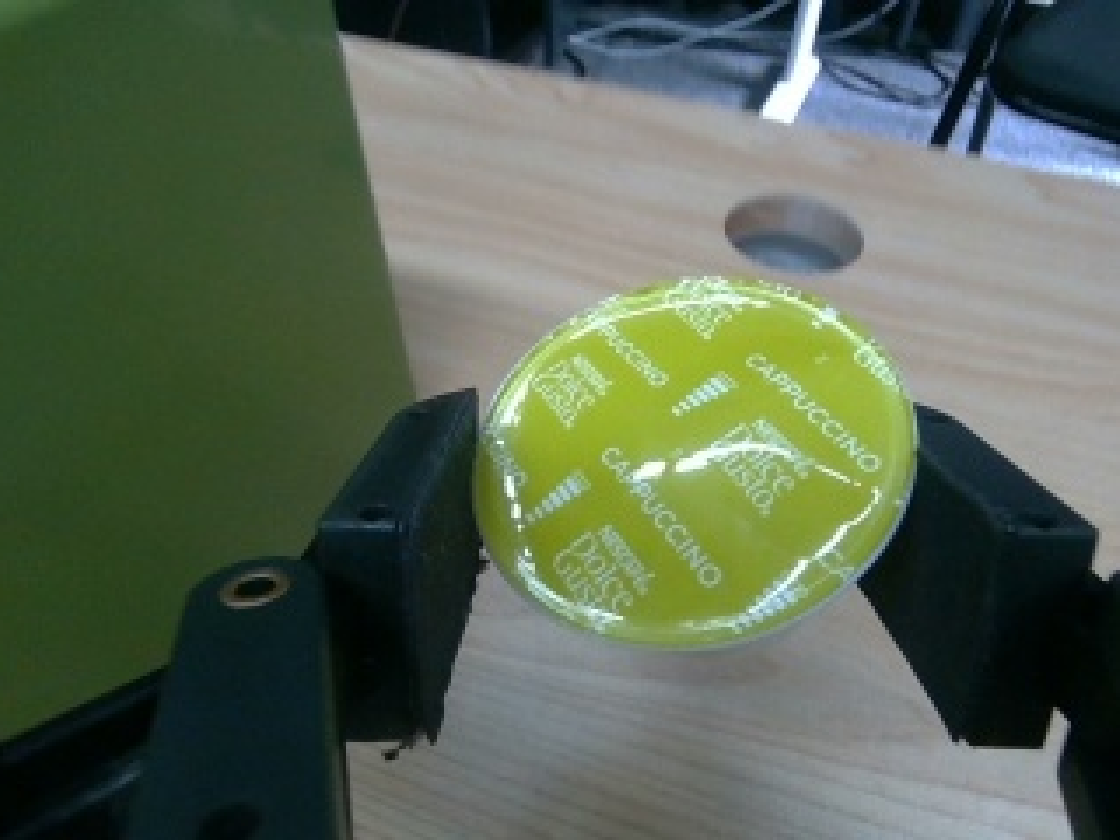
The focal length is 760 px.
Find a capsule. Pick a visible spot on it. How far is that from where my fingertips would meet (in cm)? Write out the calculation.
Where the fingertips would meet: pixel (650, 463), depth ≈ 11.2 cm
Capsule: pixel (698, 460), depth ≈ 8.4 cm
Ahead = object depth − fingertip depth = 8.4 − 11.2 = -2.8 cm
Right of the fingertips ≈ 0.3 cm
Down from the fingertips ≈ -0.2 cm
Straight-line distance = √(ahead² + right² + down²) = √((-2.8)² + 0.3² + (-0.2)²) = 2.8 cm
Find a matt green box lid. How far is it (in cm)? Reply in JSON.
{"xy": [96, 351], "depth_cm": 11.1}
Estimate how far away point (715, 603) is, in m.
0.078
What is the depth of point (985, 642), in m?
0.072
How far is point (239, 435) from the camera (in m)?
0.143
